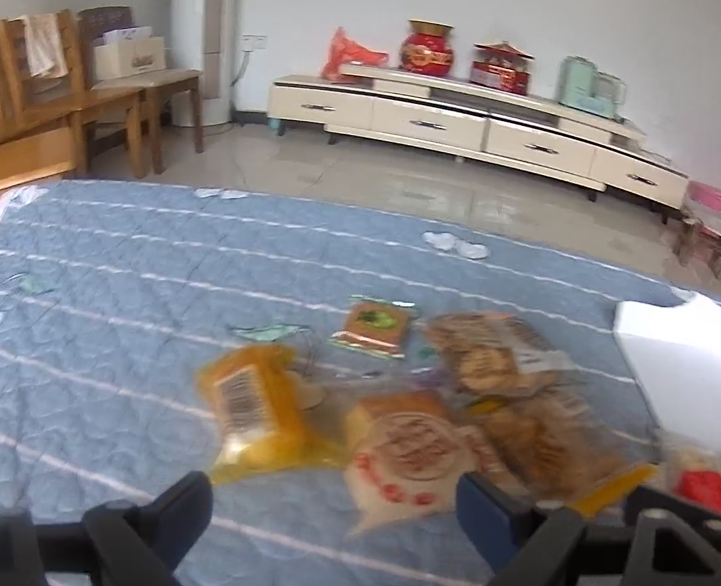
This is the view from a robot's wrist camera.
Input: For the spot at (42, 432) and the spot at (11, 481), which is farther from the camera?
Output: spot at (42, 432)
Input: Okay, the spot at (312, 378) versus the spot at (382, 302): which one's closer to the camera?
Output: spot at (312, 378)
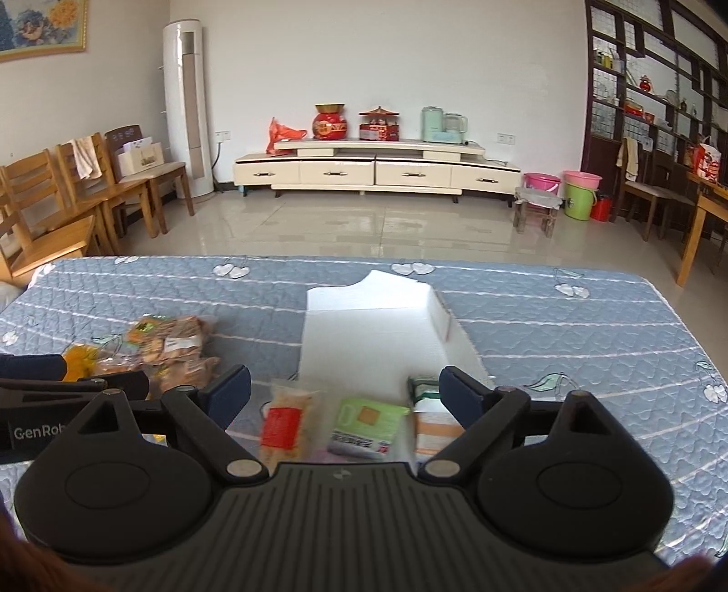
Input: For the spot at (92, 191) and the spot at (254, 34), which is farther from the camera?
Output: spot at (254, 34)
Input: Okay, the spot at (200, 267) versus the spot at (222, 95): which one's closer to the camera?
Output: spot at (200, 267)
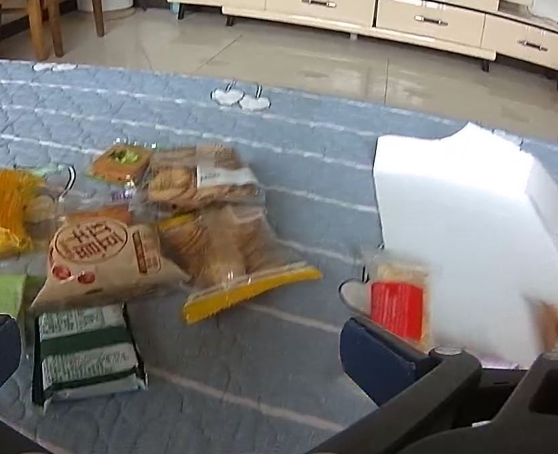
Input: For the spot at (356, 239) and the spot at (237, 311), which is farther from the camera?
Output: spot at (356, 239)
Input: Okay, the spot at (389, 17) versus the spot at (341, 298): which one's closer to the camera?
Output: spot at (341, 298)
